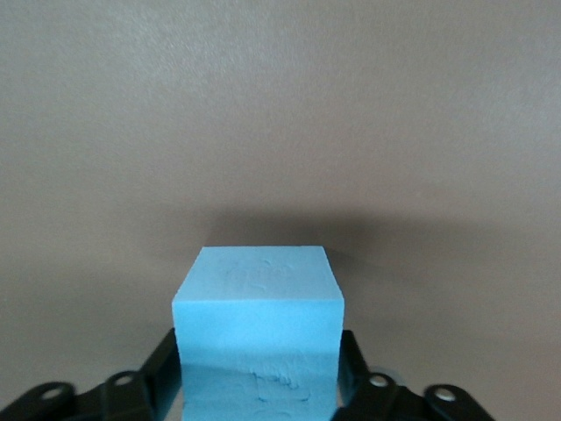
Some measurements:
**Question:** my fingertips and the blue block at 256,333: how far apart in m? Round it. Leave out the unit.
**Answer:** 0.04

